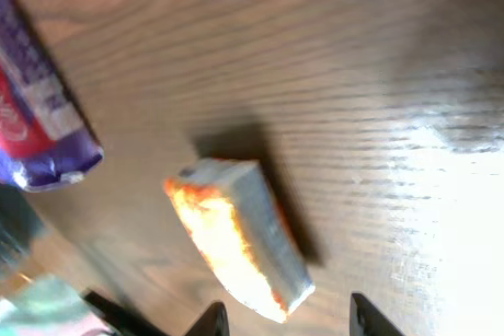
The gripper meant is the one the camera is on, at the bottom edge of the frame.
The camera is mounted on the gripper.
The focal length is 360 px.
(1) How much should the claw move across and up or down to aim at the purple foil packet?
Solution: left by 0.158 m and up by 0.027 m
(2) What's the distance from my viewpoint to the purple foil packet?
Solution: 0.204 m
